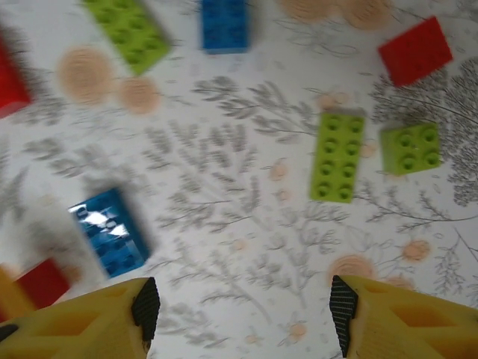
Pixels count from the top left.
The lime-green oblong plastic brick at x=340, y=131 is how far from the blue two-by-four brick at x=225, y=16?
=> 110 mm
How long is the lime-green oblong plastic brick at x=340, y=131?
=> 63 mm
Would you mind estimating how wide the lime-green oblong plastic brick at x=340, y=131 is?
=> 30 mm
